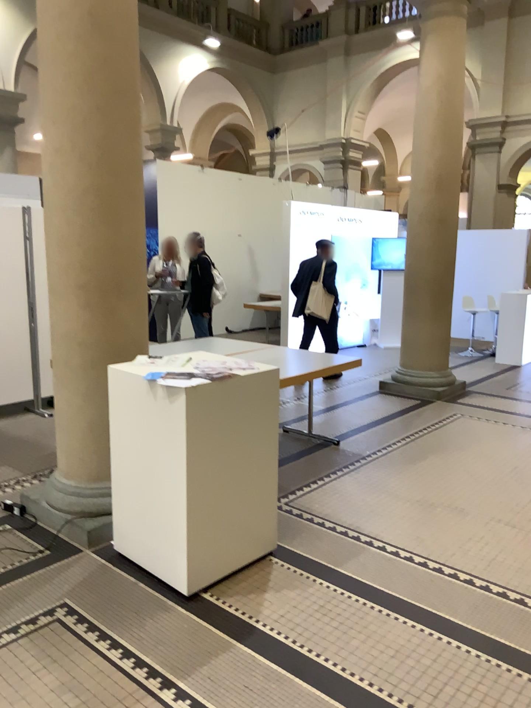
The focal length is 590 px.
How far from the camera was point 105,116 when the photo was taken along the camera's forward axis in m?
3.00

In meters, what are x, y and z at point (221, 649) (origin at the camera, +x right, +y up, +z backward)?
(-0.18, -1.18, -2.33)

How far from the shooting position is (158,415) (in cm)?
263

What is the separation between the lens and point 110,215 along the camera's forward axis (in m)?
3.10

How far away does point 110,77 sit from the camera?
300 centimetres

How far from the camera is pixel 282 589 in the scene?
2.76 meters

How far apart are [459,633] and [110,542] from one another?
5.81ft

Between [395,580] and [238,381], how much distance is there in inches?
48.3

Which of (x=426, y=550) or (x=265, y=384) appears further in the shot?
(x=426, y=550)

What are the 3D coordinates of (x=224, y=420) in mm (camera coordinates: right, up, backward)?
(-195, -313, -2691)

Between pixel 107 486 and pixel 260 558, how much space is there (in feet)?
3.18

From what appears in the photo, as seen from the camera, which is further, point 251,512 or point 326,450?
point 326,450

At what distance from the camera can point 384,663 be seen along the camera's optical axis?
2.26 metres

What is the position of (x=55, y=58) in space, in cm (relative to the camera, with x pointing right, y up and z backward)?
(-106, 147, -294)

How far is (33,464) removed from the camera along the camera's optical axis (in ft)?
13.6

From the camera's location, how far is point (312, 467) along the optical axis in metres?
4.29

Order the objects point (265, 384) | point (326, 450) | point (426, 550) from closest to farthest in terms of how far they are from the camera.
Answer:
1. point (265, 384)
2. point (426, 550)
3. point (326, 450)

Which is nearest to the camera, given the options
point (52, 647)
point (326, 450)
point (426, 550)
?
point (52, 647)

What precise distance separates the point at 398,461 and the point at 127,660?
8.69 feet

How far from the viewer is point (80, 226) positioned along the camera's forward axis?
3.06 m

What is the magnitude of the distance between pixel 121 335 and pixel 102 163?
0.90 meters

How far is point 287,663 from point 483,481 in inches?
90.0

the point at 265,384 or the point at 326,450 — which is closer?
the point at 265,384
